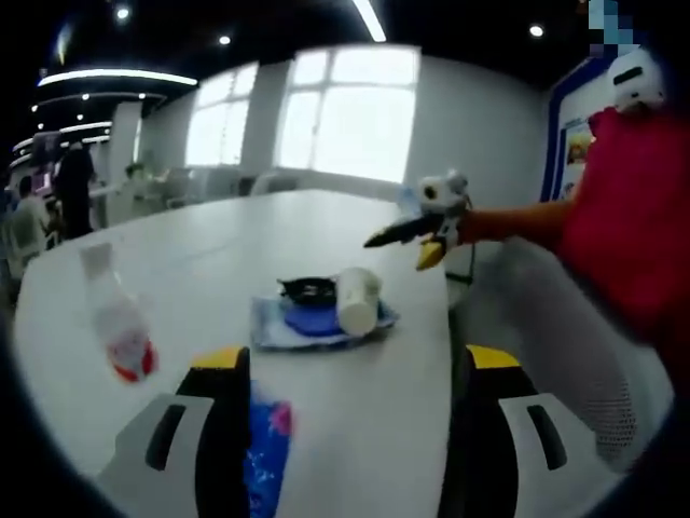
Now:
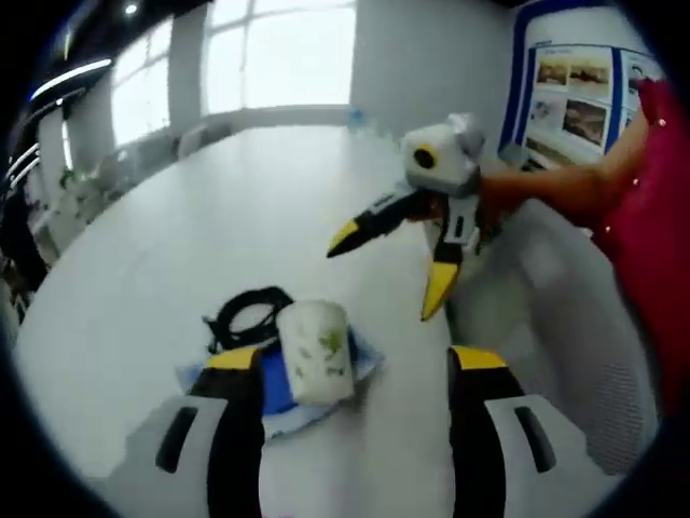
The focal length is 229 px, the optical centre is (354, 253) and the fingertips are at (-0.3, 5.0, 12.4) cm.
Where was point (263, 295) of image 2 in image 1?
[322, 281]
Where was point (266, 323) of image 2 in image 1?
[321, 295]
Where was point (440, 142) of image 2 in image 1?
[438, 183]
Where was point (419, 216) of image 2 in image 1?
[426, 232]
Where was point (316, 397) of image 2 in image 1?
[354, 313]
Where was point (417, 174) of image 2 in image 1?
[425, 203]
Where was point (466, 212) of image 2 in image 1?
[451, 223]
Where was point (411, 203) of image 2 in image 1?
[422, 224]
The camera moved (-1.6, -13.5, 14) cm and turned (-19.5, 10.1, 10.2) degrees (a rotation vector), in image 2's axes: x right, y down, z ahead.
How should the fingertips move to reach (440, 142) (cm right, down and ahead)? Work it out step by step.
Same point in image 1: (438, 183)
Lens distortion: too large to triangulate
Estimated depth ≈ 18.4 cm
Right of the camera ≈ 8.0 cm
Down from the camera ≈ -10.2 cm
Offset = (right, down, depth) - fingertips = (8.0, -10.2, 18.4) - (-0.3, 5.0, 12.4) = (8.3, -15.2, 6.0) cm
Would the fingertips close on that exact spot? no
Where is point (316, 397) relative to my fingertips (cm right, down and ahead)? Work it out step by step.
Same point in image 1: (354, 313)
Lens distortion: too large to triangulate
Estimated depth ≈ 15.5 cm
Right of the camera ≈ -3.0 cm
Down from the camera ≈ 11.5 cm
Offset = (right, down, depth) - fingertips = (-3.0, 11.5, 15.5) - (-0.3, 5.0, 12.4) = (-2.7, 6.5, 3.1) cm
Would the fingertips close on that exact spot? no
